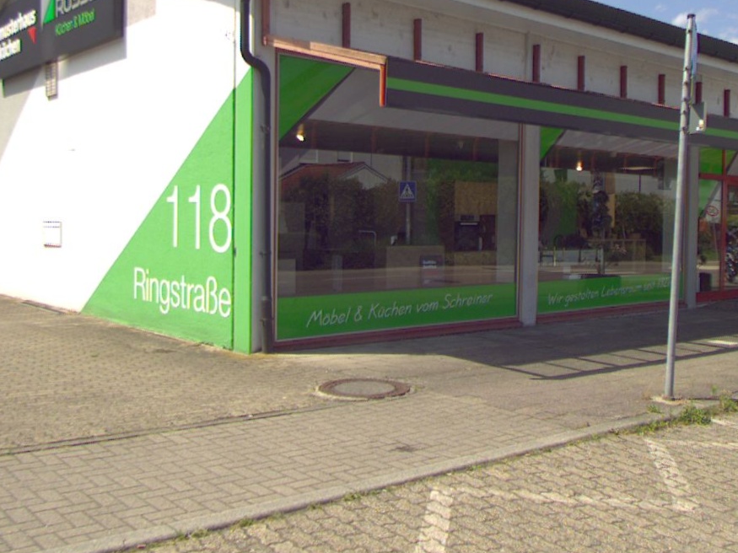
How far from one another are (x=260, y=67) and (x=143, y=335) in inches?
142

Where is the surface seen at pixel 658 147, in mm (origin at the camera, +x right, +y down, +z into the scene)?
(4833, -2065, 13899)

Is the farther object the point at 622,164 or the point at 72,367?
the point at 622,164

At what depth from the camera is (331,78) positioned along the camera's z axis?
31.0ft

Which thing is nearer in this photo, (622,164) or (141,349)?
(141,349)

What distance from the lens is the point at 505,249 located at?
12.0m

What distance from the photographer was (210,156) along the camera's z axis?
9.41 m

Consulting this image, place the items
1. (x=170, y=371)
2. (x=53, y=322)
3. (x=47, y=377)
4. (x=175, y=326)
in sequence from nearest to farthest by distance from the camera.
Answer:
(x=47, y=377), (x=170, y=371), (x=175, y=326), (x=53, y=322)

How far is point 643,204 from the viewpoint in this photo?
2281 cm

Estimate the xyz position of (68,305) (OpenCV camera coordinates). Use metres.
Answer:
(-4.62, 0.43, 12.91)

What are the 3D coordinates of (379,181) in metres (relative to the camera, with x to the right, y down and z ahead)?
(0.21, -1.94, 17.69)

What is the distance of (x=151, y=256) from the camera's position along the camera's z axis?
10.7 m

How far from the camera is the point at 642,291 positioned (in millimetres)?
13751

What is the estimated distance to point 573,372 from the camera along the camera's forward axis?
25.6 ft

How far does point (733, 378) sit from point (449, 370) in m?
2.55

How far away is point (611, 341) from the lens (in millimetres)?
9972

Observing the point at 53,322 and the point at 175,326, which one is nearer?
the point at 175,326

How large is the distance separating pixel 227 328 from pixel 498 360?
3.00 metres

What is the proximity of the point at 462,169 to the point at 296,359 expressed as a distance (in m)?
6.82

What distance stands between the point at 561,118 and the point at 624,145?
4.93 metres

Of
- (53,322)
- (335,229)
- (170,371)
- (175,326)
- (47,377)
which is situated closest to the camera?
(47,377)

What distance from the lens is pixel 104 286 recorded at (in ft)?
38.8

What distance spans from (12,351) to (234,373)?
274cm
